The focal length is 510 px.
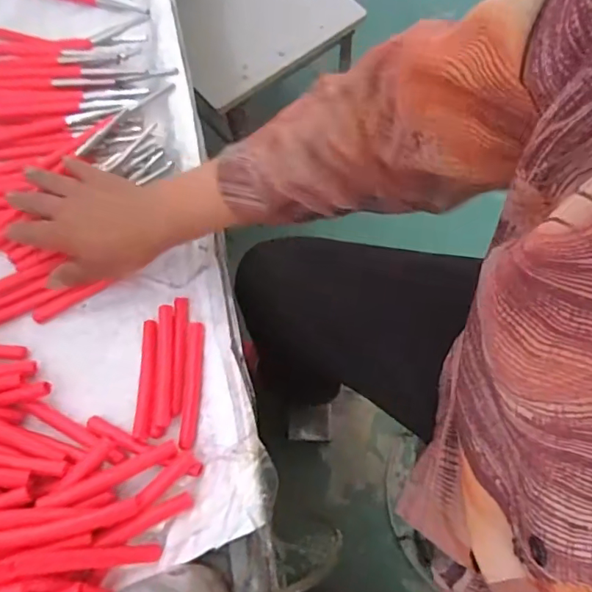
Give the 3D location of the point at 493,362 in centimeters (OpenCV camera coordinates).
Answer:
(10.5, 3.5, 27.1)

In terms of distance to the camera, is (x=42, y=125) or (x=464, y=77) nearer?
(x=464, y=77)

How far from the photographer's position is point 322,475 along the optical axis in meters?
0.918

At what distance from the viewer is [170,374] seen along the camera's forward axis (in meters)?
0.458

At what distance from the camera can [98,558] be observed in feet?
1.256

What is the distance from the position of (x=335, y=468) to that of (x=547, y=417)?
73.7 cm

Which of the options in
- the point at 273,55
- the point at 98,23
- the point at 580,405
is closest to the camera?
the point at 580,405

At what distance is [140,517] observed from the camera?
408mm

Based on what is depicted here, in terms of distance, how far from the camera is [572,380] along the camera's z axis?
8.71 inches

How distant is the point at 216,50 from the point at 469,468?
0.764 metres

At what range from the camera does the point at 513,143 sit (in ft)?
0.809

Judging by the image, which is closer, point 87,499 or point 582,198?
point 582,198

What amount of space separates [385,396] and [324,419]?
1.493 ft

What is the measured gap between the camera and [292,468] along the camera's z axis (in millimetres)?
908

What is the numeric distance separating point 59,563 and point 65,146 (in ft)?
1.274

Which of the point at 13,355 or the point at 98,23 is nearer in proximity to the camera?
the point at 13,355

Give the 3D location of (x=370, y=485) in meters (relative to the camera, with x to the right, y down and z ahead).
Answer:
(0.133, 0.336, 0.927)

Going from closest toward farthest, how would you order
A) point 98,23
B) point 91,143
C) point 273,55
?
point 91,143, point 98,23, point 273,55

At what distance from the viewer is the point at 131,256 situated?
1.411 feet

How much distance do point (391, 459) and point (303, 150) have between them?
2.420 feet

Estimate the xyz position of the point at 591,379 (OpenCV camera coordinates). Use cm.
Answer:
(12.4, 3.5, 21.3)

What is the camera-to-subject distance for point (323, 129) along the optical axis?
0.338 m

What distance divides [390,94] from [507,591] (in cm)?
30.5
